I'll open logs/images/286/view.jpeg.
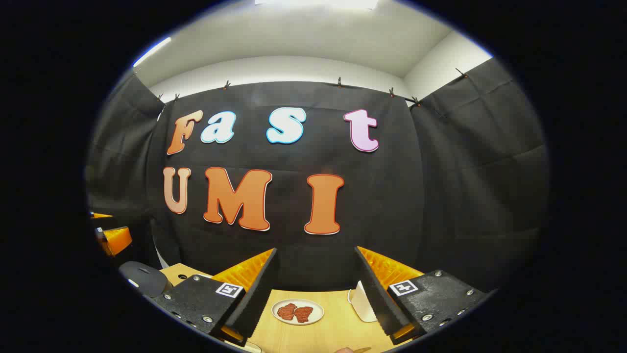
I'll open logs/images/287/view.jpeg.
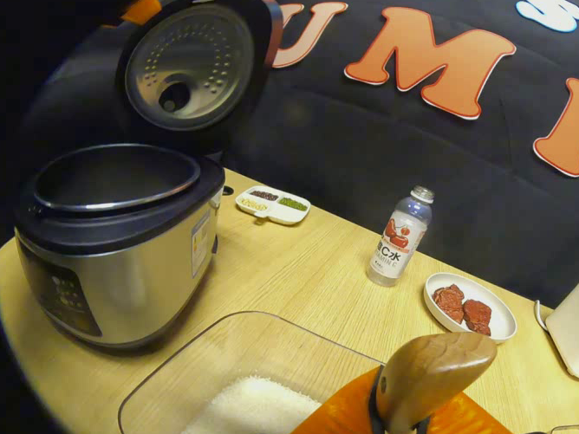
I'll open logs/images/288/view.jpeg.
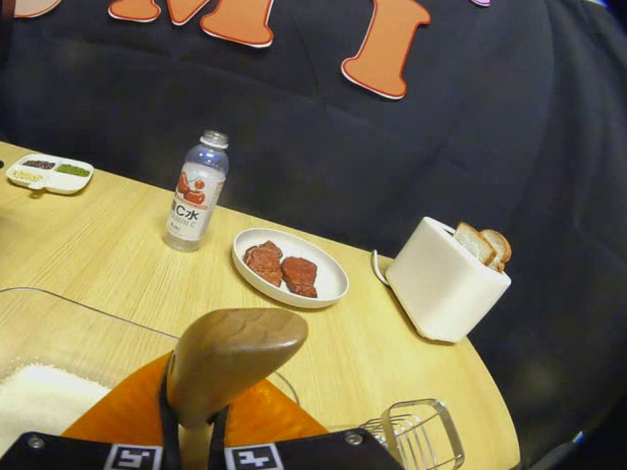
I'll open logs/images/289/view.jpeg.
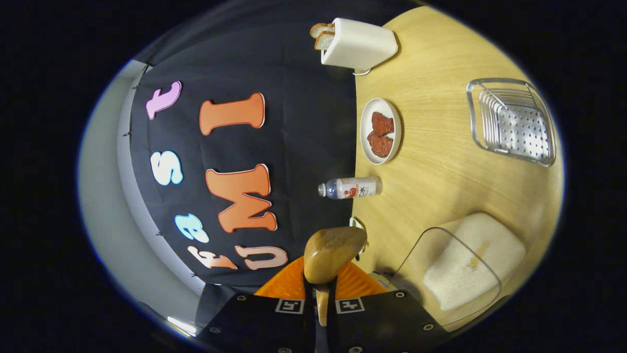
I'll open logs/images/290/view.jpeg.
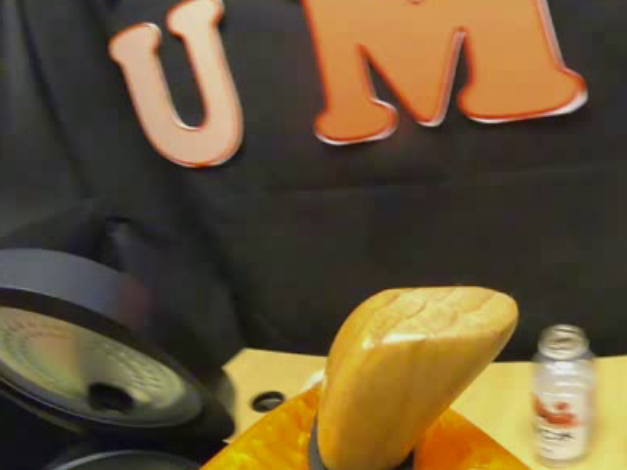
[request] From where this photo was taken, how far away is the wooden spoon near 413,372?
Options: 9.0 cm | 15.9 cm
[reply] 9.0 cm
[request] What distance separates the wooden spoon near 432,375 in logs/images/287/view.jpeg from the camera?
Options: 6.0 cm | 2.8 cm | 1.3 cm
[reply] 6.0 cm
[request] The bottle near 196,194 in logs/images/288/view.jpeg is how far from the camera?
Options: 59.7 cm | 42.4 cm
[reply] 42.4 cm
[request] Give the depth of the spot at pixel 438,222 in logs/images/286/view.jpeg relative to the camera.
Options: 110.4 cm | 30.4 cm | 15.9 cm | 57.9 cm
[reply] 57.9 cm
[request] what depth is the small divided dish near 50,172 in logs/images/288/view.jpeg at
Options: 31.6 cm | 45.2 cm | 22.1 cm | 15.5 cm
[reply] 45.2 cm
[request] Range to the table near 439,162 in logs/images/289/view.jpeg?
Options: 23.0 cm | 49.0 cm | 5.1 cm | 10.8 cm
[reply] 23.0 cm
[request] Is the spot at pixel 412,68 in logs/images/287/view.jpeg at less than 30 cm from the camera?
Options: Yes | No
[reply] No
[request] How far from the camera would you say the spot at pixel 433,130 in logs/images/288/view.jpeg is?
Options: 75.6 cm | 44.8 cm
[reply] 75.6 cm
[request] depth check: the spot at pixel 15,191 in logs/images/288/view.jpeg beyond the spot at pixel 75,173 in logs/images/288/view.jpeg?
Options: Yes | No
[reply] No
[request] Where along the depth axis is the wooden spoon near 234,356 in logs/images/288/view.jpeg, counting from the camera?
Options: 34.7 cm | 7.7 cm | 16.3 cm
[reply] 7.7 cm
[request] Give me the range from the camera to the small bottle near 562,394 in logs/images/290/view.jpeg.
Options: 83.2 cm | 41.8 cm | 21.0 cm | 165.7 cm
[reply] 41.8 cm
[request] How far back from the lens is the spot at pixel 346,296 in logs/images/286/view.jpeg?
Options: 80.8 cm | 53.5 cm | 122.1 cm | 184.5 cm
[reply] 53.5 cm
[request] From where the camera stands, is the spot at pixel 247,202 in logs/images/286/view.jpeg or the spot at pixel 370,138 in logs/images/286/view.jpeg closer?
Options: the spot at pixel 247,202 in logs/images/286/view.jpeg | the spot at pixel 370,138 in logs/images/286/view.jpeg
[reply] the spot at pixel 247,202 in logs/images/286/view.jpeg
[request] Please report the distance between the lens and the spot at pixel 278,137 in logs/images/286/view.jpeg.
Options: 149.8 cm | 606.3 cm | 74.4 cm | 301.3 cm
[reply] 74.4 cm
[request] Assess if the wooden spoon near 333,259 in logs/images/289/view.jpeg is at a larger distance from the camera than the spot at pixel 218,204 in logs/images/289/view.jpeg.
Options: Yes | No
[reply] No
